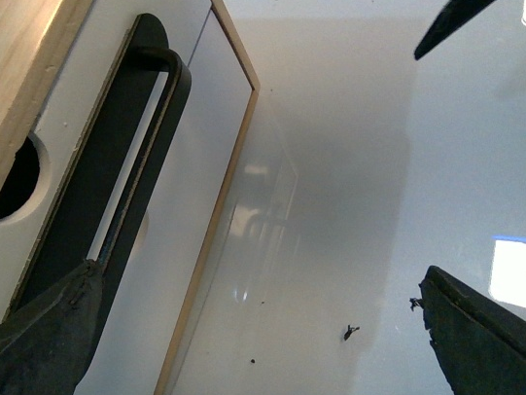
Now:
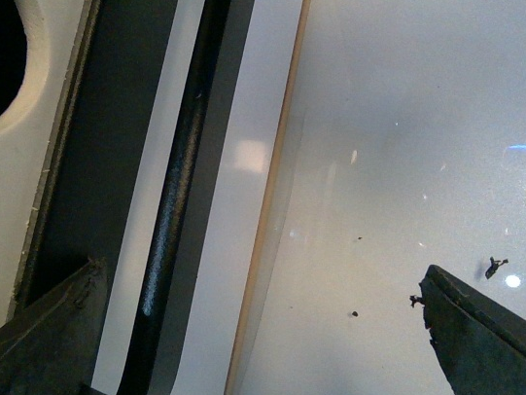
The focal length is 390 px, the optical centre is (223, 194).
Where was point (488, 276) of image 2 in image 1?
[345, 339]
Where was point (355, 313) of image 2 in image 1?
[253, 360]
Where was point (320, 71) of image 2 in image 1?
[251, 173]
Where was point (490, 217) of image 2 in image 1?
[352, 295]
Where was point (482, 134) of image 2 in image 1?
[353, 235]
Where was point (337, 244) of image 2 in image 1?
[247, 305]
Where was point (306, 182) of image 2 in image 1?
[231, 255]
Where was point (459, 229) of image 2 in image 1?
[331, 302]
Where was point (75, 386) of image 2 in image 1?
on the gripper
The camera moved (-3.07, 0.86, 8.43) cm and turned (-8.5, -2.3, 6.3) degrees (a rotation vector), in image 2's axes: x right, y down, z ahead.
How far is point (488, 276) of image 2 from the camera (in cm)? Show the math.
Match in image 1: (345, 339)
Lens distortion: small
Without the rotation = (345, 339) rotated by (8.5, 2.3, -6.3) degrees = (369, 263)
Parallax in x = 369 − 488 = -119 px
Pixels from centre = 369 − 223 = 146 px
Depth = (focal length × move right − pixels from centre × move ahead) / parallax = (390 × (-3.07) − 146 × 8.43) / (-119) = (-1197.3 − 1230.78) / (-119) = -2428.08 / (-119) = 20.4 cm
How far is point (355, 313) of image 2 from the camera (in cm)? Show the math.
Match in image 1: (253, 360)
Lens distortion: small
Without the rotation = (253, 360) rotated by (8.5, 2.3, -6.3) degrees = (281, 291)
Parallax in x = 281 − 355 = -74 px
Pixels from centre = 281 − 223 = 58 px
Depth = (focal length × move right − pixels from centre × move ahead) / parallax = (390 × (-3.07) − 58 × 8.43) / (-74) = (-1197.3 − 488.94) / (-74) = -1686.24 / (-74) = 22.8 cm
